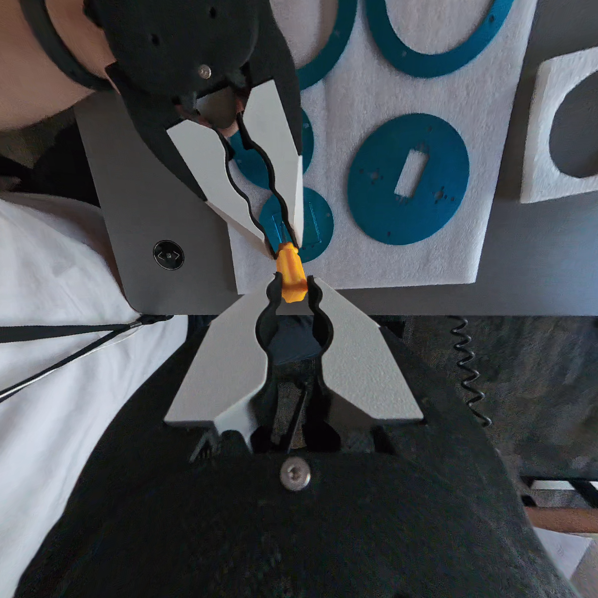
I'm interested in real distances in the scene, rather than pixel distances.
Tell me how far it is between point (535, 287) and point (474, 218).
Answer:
4.9 inches.
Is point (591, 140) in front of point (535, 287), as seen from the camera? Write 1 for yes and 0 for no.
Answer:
1
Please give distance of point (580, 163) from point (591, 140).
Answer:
0.8 inches.
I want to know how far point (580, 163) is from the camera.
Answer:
9.8 inches.
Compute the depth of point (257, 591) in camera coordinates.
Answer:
1.5 inches.
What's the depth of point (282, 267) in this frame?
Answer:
6.4 inches.
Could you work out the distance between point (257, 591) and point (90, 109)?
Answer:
14.0 inches.
